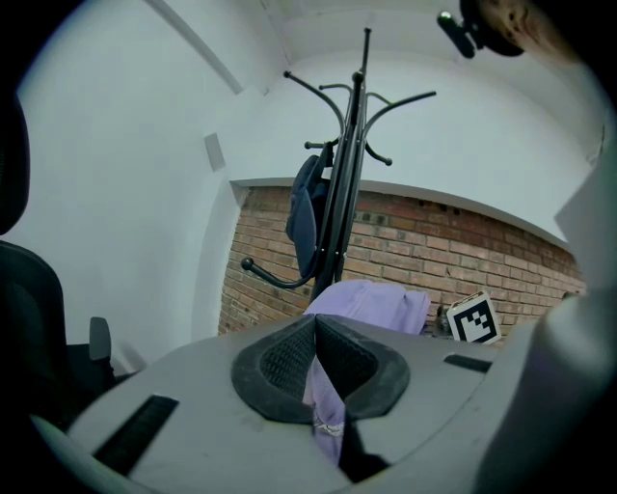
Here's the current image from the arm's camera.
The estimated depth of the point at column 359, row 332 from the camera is 77 mm.
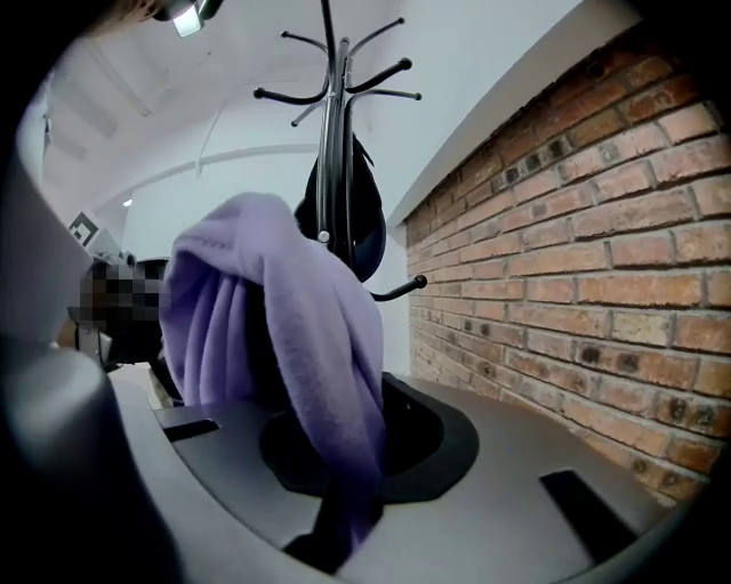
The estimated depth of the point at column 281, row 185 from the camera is 1024 mm.
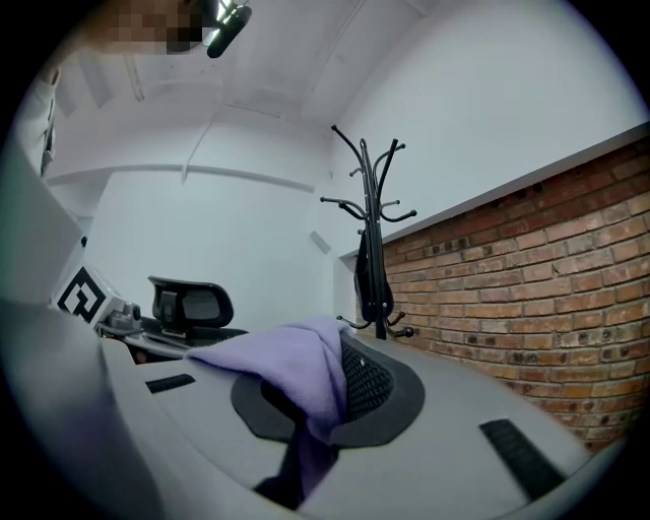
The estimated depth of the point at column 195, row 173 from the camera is 1019 mm.
